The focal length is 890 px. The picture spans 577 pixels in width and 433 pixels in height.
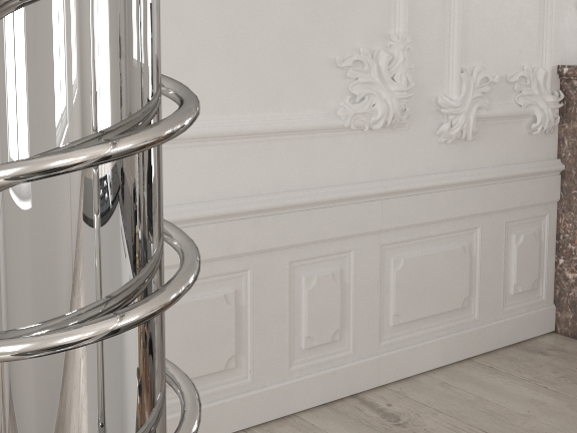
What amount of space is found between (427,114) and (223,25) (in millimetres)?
997

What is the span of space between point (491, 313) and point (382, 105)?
116 cm

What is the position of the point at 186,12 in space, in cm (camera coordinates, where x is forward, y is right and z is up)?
(275, -32, 64)

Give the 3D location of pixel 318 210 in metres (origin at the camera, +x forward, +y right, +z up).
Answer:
(3.16, 0.11, 0.02)

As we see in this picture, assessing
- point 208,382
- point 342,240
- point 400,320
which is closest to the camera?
point 208,382

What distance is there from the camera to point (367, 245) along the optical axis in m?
3.35

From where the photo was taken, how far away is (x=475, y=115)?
355 centimetres

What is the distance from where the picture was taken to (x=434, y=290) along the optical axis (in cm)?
360

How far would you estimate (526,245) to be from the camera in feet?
12.8

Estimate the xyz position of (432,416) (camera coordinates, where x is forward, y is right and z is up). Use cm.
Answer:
(323, 52, -72)

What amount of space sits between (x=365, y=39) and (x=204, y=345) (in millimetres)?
1227

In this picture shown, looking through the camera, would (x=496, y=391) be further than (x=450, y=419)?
Yes

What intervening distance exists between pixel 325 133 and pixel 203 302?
73 cm

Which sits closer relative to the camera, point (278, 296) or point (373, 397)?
point (278, 296)

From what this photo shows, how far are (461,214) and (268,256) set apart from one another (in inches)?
37.6

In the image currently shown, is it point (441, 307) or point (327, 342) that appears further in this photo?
point (441, 307)

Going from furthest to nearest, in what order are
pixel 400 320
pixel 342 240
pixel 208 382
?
pixel 400 320, pixel 342 240, pixel 208 382

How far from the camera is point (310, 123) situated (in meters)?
3.07

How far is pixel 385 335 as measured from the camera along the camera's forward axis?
3494mm

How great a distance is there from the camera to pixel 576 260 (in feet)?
13.0

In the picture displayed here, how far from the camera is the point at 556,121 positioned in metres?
3.89

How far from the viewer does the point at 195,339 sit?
2944mm

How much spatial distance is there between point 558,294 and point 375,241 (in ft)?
3.91
